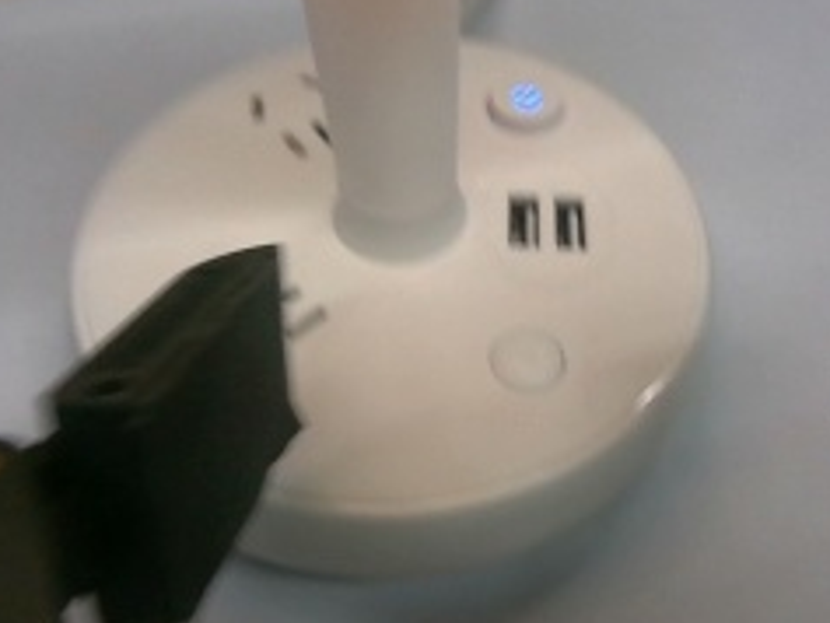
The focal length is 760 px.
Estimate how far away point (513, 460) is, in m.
0.12
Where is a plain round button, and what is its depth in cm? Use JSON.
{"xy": [530, 362], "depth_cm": 12.5}
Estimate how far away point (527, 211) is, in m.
0.14
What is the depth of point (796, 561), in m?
0.14
